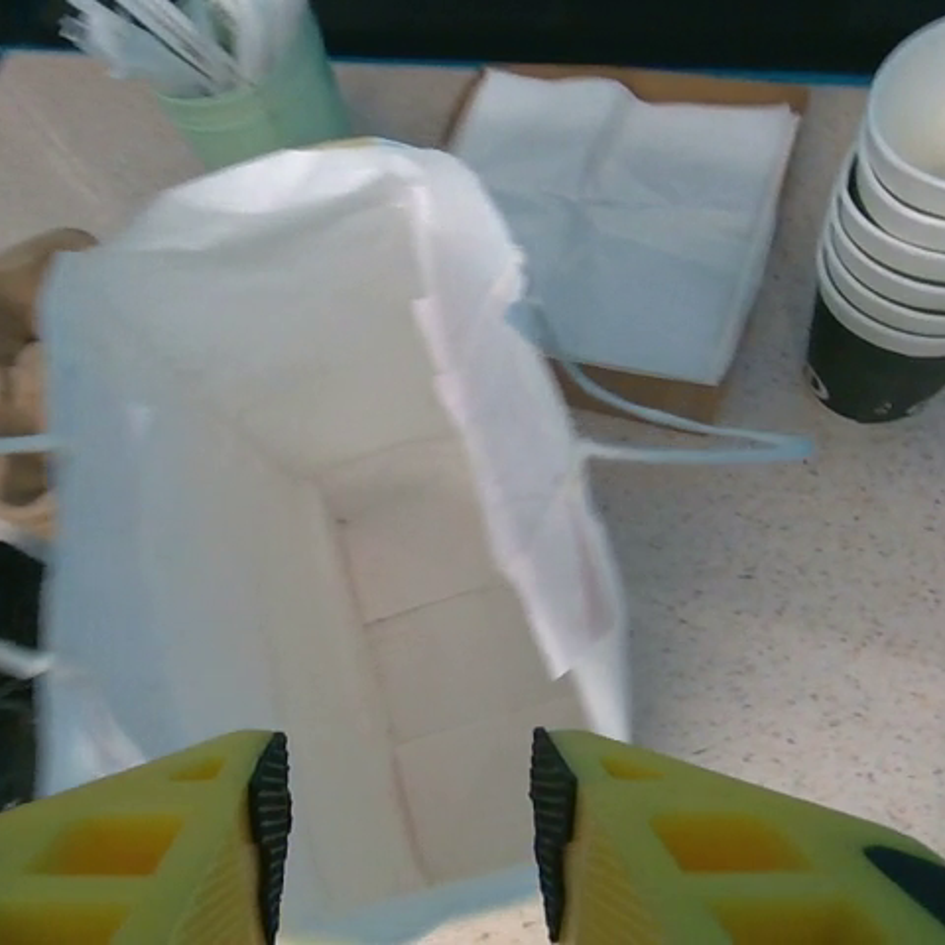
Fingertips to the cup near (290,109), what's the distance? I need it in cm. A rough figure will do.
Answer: 44
